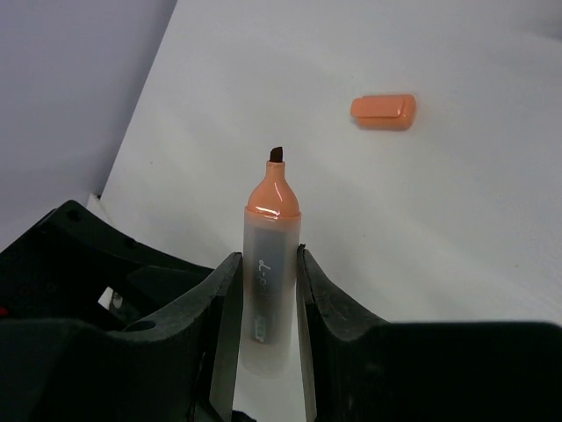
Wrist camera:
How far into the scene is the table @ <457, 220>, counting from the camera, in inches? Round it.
9 inches
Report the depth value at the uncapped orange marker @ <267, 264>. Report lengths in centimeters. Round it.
14 centimeters
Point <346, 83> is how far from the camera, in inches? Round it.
11 inches
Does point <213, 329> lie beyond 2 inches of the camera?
yep
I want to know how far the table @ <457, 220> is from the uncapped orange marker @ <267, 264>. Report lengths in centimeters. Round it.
15 centimeters
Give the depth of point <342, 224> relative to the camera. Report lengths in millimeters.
275 millimeters
